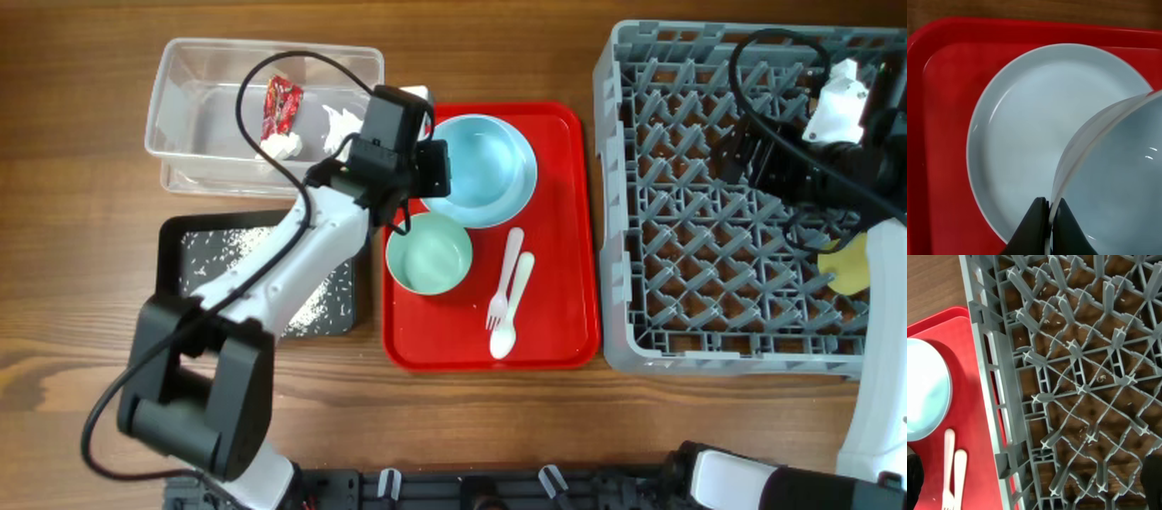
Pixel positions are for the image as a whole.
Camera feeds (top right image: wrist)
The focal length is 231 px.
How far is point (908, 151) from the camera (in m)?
0.161
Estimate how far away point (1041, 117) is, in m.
0.201
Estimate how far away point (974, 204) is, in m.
0.178
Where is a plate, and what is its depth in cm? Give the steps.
Location: (1024, 134)
Opposite edges: (972, 191), (1103, 51)
Apparent size = √((1103 - 972)² + (191 - 51)²) = 192 px
Physical size ≈ 16.1 cm
Distance from the camera = focal length × physical size / apparent size = 231 × 16.1 / 192 = 19.4 cm
